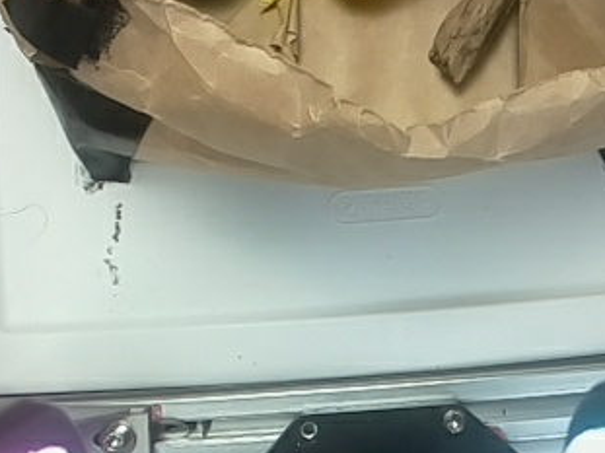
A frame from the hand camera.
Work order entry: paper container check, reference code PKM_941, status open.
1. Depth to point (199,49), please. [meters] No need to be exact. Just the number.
0.16
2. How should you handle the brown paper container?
Hold it gently, because the thin paper could tear or crumple further.
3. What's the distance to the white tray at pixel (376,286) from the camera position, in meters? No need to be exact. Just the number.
0.28
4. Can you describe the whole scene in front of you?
A crumpled brown paper bag or paper-lined container with a black patch at its left side sits on a smooth white surface with a raised oval mark. Inside it are a brown, woody-looking piece and some yellow items, only partly in view. Along the bottom edge are a metal bar with screws, a black bracket and two rounded shapes at the corners.
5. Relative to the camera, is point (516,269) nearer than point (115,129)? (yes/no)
no
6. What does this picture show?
It shows an open brown paper container holding a brown woody-looking piece and some yellow items, resting on a white surface above metal and black hardware.
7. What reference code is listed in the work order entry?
PKM_941
